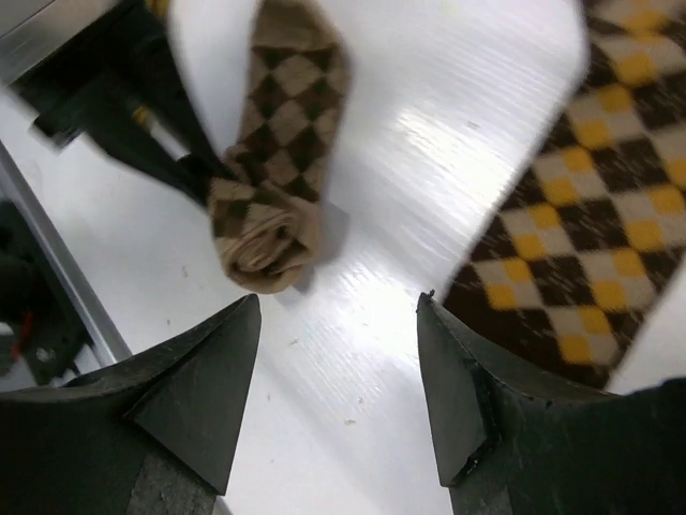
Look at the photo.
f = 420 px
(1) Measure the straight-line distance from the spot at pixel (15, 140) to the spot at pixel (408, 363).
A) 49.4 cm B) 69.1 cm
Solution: A
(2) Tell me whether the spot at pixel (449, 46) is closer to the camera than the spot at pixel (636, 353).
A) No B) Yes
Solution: A
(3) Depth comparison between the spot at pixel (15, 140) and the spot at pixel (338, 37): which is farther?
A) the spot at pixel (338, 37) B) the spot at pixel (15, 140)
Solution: B
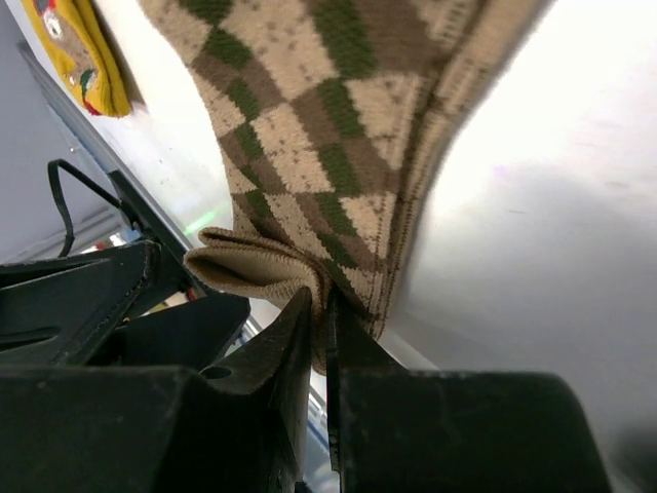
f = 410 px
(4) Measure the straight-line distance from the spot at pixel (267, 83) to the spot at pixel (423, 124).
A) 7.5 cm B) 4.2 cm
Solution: B
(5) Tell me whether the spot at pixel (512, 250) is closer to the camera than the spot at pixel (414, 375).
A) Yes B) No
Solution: B
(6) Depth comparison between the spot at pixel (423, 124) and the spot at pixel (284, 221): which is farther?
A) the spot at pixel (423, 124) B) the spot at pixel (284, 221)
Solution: B
